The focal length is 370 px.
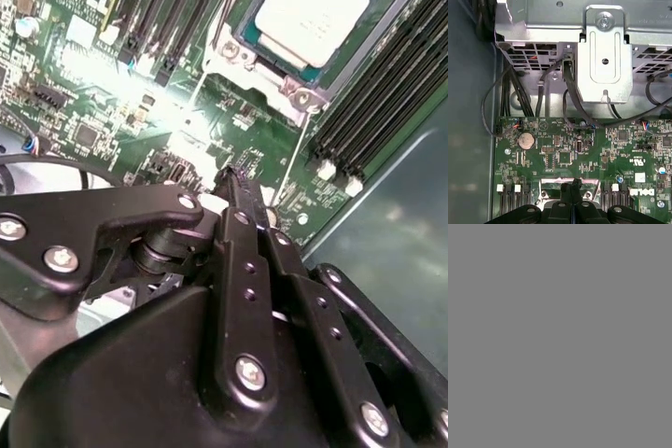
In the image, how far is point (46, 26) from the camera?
0.19 meters

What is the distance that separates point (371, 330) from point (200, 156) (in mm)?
152

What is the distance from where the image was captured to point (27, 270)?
0.216ft

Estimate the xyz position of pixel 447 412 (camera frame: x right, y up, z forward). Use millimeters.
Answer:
(52, -44, 88)

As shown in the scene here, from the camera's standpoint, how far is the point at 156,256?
0.11m

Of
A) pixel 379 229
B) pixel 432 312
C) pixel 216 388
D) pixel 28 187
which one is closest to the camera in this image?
pixel 216 388

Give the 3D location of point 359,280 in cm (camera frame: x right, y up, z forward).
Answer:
(7.4, -3.1, 20.6)

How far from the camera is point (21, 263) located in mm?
66

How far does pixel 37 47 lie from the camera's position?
0.639 feet

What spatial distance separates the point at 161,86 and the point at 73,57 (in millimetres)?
50

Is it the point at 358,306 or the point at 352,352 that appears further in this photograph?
the point at 358,306

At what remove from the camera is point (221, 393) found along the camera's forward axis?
0.200ft

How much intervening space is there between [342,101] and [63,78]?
0.516 ft

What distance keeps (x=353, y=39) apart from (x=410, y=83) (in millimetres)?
41

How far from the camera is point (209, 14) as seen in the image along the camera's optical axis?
0.18 m

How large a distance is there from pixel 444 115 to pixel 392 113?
0.086 ft

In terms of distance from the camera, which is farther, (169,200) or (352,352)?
(169,200)

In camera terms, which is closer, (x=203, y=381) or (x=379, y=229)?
(x=203, y=381)

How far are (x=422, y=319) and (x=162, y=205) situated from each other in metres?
0.12

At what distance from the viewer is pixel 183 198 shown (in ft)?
0.39

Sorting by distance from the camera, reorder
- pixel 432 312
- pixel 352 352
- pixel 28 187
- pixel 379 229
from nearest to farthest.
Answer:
pixel 352 352 < pixel 432 312 < pixel 379 229 < pixel 28 187

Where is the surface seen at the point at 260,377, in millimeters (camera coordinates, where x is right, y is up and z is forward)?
(7, -27, 66)

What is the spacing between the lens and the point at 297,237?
0.862 ft
